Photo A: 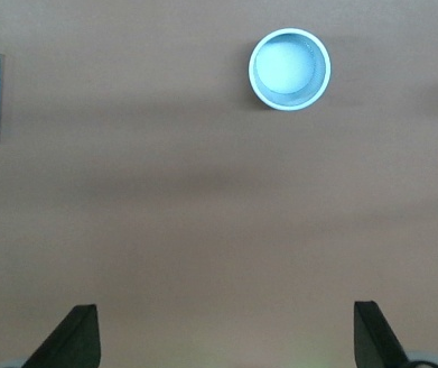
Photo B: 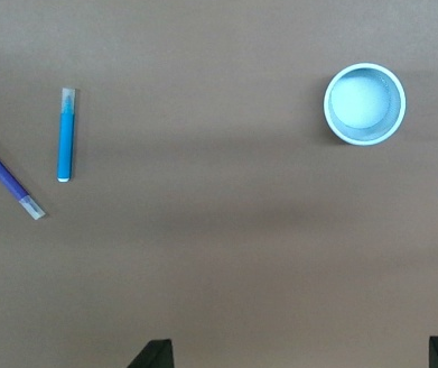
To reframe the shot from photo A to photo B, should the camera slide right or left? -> Left.
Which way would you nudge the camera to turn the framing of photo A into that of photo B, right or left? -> Left.
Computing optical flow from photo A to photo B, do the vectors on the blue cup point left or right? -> Right.
